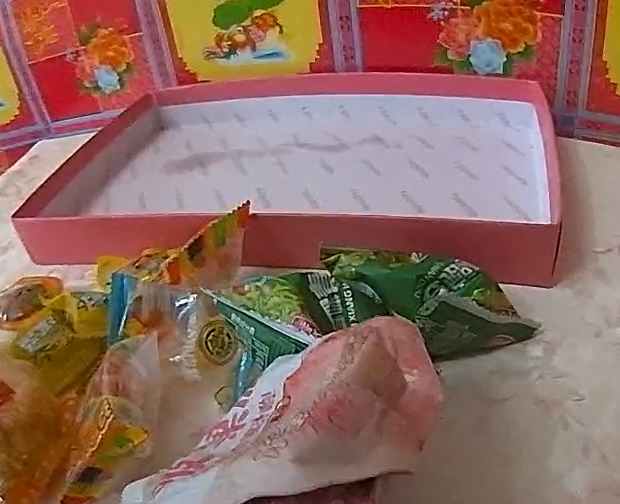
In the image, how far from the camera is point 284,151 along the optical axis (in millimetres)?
343

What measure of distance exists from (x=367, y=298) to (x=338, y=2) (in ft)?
0.79

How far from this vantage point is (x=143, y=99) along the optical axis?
0.40 metres

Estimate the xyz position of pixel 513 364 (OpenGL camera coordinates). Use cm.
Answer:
(7.3, -3.9, -18.6)

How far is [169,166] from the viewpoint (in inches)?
13.99

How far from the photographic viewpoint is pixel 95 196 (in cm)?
34.2

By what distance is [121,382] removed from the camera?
6.48 inches

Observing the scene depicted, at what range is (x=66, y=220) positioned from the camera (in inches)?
10.53

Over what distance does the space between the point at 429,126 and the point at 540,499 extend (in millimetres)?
260

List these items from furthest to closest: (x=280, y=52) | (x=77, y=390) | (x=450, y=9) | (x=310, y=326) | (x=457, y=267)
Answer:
(x=280, y=52) > (x=450, y=9) > (x=77, y=390) > (x=457, y=267) > (x=310, y=326)

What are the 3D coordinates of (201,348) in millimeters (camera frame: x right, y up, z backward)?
(-37, -32, -184)

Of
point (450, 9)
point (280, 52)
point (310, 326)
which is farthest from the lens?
point (280, 52)

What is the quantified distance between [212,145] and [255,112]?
44mm

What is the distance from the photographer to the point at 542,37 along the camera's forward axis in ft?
1.01

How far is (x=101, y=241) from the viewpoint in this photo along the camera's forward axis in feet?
0.89

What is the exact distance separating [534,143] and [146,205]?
0.765 feet

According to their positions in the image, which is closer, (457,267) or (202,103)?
(457,267)

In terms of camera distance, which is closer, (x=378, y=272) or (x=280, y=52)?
(x=378, y=272)

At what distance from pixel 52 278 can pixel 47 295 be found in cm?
1.5

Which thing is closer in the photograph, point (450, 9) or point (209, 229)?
point (209, 229)

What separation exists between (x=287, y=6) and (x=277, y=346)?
275 mm

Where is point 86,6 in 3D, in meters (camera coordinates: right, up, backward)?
(-0.177, 0.203, -0.386)

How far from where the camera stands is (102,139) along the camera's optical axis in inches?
14.00
